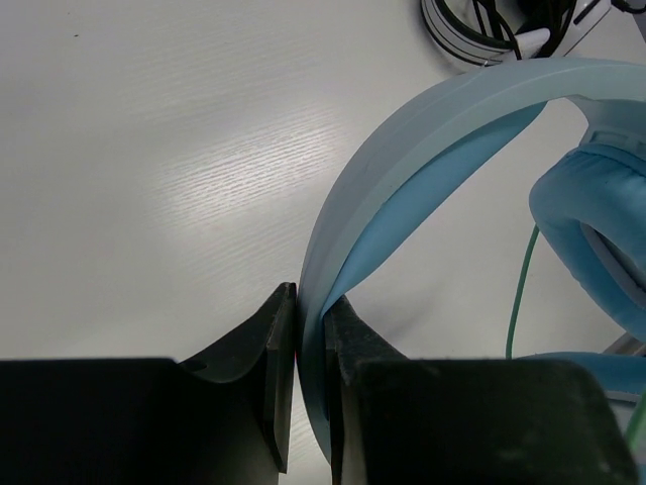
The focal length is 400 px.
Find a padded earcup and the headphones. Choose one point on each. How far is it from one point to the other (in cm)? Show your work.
Padded earcup: pixel (588, 202), depth ~ 14.8 cm
Headphones: pixel (555, 25), depth ~ 36.4 cm
Gap in the image plane ~ 22.1 cm
Depth gap = 36.4 - 14.8 = 21.6 cm
Straight-line distance = sqrt(gap in the image plane**2 + depth gap**2) = sqrt(22.1**2 + 21.6**2) = 30.9 cm
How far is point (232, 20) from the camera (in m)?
0.333
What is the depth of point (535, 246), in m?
0.407
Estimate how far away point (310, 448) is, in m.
0.304
